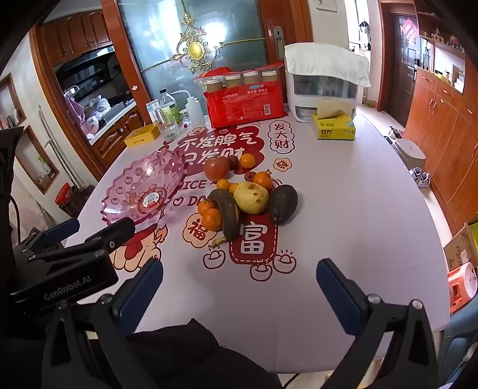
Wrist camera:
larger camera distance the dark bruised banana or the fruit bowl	the fruit bowl
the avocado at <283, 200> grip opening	0.05 meters
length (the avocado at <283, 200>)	0.08 meters
